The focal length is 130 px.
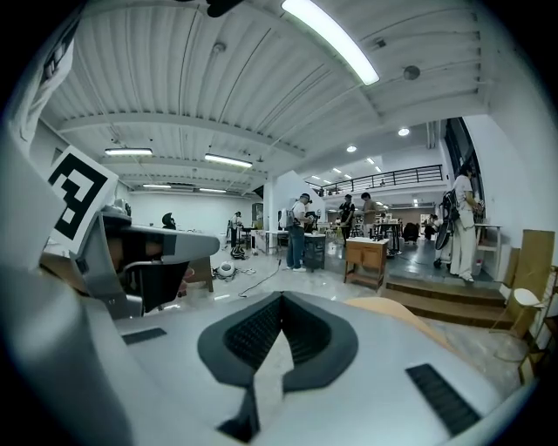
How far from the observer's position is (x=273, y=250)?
14.013 feet

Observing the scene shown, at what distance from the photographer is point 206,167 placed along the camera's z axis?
133.23 inches

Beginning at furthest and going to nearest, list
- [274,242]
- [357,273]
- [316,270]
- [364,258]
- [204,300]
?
[274,242] → [316,270] → [357,273] → [364,258] → [204,300]

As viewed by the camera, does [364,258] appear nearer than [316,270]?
Yes

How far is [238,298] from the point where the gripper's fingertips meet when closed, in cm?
184.1

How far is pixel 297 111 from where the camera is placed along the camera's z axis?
5.708 feet

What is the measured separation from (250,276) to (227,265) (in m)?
0.482

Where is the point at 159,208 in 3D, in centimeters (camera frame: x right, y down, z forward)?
(-510.0, -72.5, 433.9)

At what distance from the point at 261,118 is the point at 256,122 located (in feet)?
0.460

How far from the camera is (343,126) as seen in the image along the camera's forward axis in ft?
6.667

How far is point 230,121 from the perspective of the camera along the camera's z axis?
191.3cm

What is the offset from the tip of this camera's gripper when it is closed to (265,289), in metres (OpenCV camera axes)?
(-0.239, 0.914, 1.767)

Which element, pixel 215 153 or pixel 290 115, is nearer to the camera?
pixel 290 115

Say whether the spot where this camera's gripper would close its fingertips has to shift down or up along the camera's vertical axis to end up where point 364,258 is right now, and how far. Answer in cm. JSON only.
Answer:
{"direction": "down", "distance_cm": 43.2}

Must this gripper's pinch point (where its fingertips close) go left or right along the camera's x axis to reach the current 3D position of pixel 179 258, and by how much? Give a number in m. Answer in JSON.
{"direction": "left", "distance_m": 0.096}

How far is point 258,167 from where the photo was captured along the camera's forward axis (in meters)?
4.036

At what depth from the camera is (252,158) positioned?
11.073ft

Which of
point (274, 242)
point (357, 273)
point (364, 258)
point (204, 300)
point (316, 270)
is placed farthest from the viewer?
point (274, 242)

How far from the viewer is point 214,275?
220.5cm

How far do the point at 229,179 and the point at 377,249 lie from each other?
204.76 inches

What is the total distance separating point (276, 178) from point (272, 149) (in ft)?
4.431

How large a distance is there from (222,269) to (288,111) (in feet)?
9.821

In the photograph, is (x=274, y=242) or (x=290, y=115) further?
(x=274, y=242)

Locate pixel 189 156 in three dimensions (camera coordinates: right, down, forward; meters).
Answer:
(-2.521, -1.908, 2.931)

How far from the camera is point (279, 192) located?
4577 mm

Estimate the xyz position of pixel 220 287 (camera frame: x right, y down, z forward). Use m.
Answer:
(-0.958, 0.967, 1.832)

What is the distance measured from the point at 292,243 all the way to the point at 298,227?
37.9 centimetres
